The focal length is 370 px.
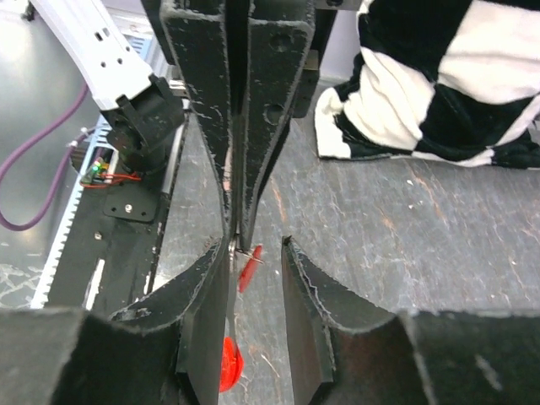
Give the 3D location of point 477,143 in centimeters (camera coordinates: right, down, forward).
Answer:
(33.2, -9.5, 59.2)

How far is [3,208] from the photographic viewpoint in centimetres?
46.1

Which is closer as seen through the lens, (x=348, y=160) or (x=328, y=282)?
(x=328, y=282)

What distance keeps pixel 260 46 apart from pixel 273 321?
0.405 m

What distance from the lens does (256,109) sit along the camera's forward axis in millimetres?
148

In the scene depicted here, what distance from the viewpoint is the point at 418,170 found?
25.09 inches

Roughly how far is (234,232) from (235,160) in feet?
0.134

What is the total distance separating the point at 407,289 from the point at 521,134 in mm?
351

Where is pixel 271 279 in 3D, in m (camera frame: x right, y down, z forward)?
(0.001, 0.105, 0.496)

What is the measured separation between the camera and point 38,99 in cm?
54.1

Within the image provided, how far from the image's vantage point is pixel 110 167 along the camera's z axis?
1.696ft

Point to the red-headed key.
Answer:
[230,363]

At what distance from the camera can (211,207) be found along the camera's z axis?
1.728ft

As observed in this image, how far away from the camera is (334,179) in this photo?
1.943 ft

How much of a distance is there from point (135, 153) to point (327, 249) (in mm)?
296

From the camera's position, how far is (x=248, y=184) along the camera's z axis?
17.0 cm

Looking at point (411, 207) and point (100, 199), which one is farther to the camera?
point (411, 207)

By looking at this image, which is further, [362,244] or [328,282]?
[362,244]
